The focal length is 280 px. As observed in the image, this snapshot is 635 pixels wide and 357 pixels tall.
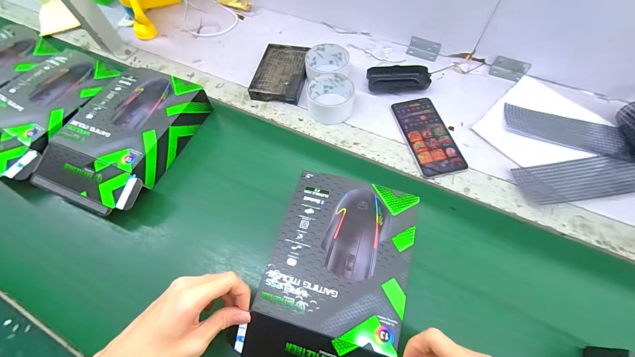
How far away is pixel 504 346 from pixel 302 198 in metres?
0.293

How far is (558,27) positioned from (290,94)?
2.192ft

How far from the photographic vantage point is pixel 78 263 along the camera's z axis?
15.52 inches

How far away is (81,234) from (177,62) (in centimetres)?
36.8

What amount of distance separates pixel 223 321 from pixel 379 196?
22.6 cm

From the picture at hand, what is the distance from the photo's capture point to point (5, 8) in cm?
68.9

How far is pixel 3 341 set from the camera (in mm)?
335

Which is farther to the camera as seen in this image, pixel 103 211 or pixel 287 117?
pixel 287 117

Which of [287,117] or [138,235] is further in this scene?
[287,117]

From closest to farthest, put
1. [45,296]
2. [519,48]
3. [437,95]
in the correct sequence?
[45,296] → [437,95] → [519,48]

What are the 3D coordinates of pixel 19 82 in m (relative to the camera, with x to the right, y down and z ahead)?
(-0.521, -0.168, 0.483)

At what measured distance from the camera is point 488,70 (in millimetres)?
527

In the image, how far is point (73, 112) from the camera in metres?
0.441

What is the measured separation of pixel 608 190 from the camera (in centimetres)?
39.1

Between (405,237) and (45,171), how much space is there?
20.41 inches

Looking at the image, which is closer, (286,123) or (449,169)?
(449,169)

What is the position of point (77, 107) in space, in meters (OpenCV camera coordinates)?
(-0.387, -0.115, 0.445)

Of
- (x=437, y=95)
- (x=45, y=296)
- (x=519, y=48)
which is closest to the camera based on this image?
(x=45, y=296)

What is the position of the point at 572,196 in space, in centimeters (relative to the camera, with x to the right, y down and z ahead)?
(36.1, 2.5, 39.0)

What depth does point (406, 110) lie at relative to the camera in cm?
48.1

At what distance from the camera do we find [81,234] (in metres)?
0.399

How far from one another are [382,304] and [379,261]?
0.044 m

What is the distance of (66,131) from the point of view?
1.380 feet
